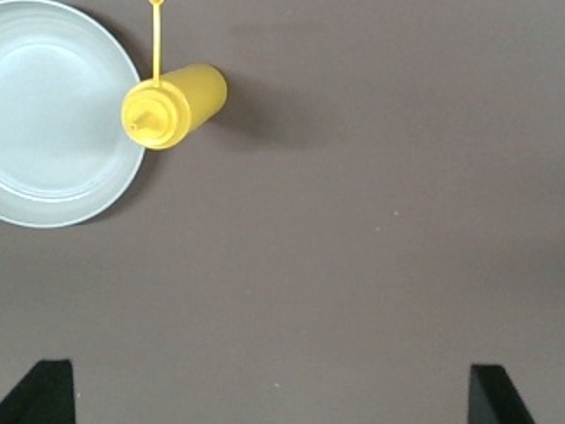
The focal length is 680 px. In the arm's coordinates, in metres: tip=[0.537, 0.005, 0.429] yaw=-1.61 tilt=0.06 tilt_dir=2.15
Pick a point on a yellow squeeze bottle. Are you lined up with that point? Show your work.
Yellow squeeze bottle: pixel (168, 105)
Where the gripper would land: (329, 127)
Gap right in the image ≈ -0.099 m
Gap up in the image ≈ 0.036 m
Image right, in the arm's axes = (cos(yaw), sin(yaw)) = (cos(-1.61), sin(-1.61)) = (-0.039, -0.999)
Image up, in the arm's axes = (-sin(yaw), cos(yaw)) = (0.999, -0.039)
Move = gap right · image right + gap up · image up = -0.099 · (-0.039, -0.999) + 0.036 · (0.999, -0.039) = (0.040, 0.097) m
New position = tip + move = (0.537, 0.005) + (0.040, 0.097) = (0.577, 0.102) m
Length of the move = √(0.040² + 0.097²) = 0.105 m
Lined up (within 0.02 m)? 0.105 ≥ 0.02, so no
